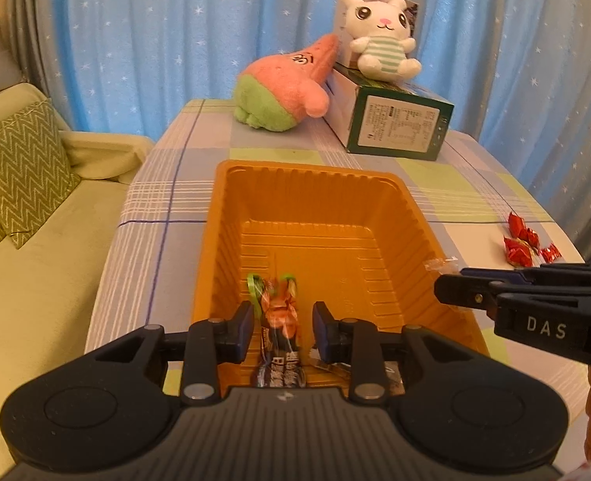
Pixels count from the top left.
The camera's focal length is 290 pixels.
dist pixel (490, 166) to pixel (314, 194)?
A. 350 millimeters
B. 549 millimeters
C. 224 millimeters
B. 549 millimeters
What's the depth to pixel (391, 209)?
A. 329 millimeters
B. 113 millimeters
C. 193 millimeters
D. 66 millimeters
A. 329 millimeters
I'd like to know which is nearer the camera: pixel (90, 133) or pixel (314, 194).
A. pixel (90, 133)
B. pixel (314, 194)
B. pixel (314, 194)
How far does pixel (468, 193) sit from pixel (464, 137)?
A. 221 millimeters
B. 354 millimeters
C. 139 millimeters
B. 354 millimeters
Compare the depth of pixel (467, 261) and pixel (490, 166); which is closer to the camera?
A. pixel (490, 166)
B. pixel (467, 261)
B. pixel (467, 261)
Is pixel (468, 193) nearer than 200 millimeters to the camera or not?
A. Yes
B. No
B. No
